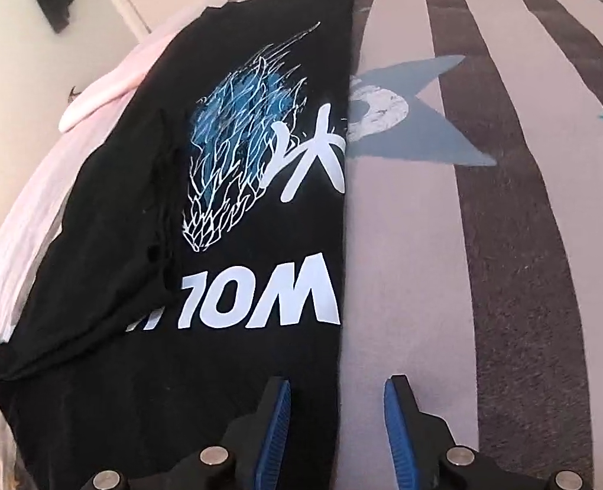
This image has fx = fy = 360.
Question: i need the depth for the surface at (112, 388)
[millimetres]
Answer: 163 mm

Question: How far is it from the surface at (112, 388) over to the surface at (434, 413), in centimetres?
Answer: 15.6 cm

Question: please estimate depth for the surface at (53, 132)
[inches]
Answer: 63.8 in

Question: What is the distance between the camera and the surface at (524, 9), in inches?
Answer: 10.0 in

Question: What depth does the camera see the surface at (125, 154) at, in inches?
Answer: 11.5 in

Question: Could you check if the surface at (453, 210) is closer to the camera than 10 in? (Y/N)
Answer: Y

